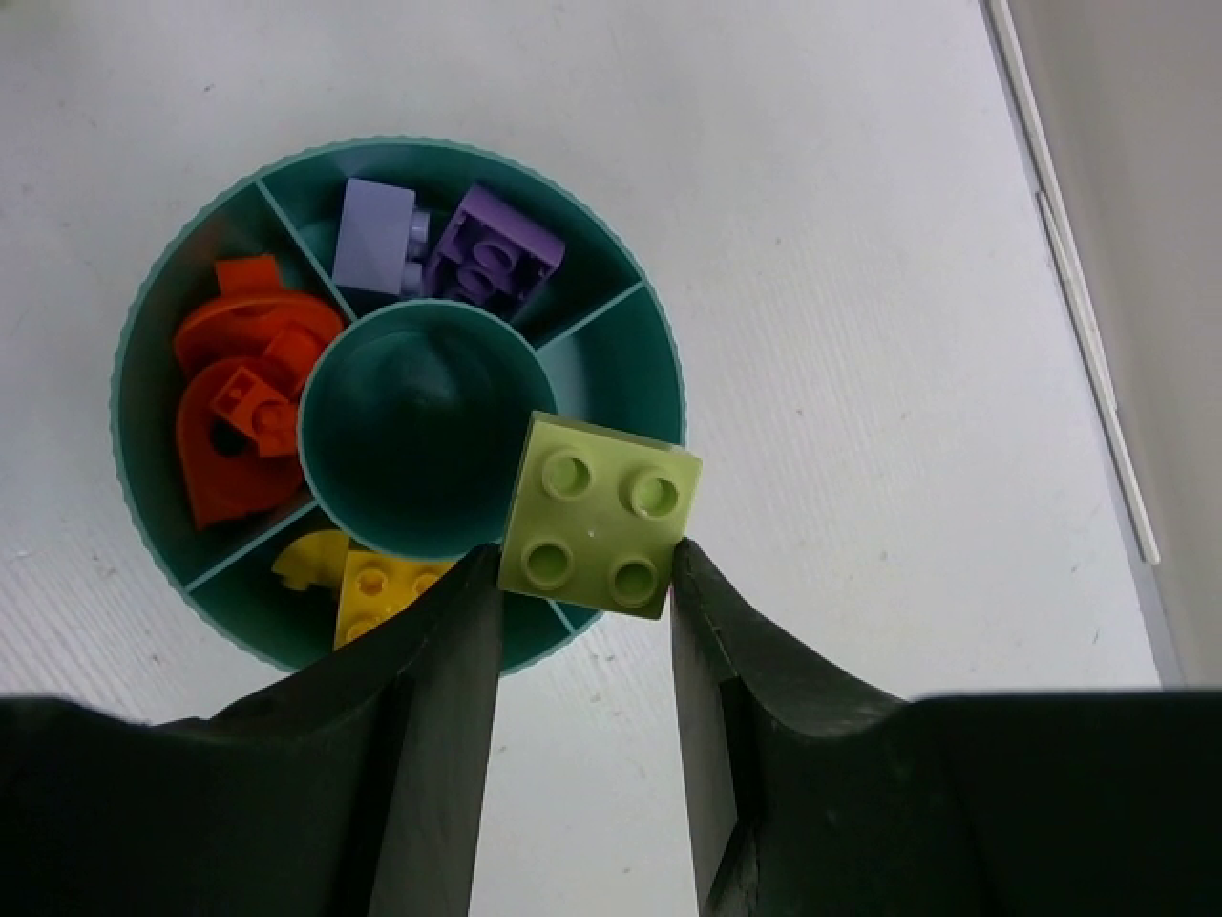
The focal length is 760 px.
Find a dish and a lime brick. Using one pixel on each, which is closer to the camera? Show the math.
Dish: at (134, 383), depth ≈ 18.6 cm
Lime brick: at (596, 509), depth ≈ 13.6 cm
Compare the depths: 13.6 < 18.6
Closer: lime brick
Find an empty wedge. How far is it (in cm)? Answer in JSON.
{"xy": [621, 373], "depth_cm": 25.0}
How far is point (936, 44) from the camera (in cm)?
34.7
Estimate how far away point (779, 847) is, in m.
0.06
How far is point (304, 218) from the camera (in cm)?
22.2
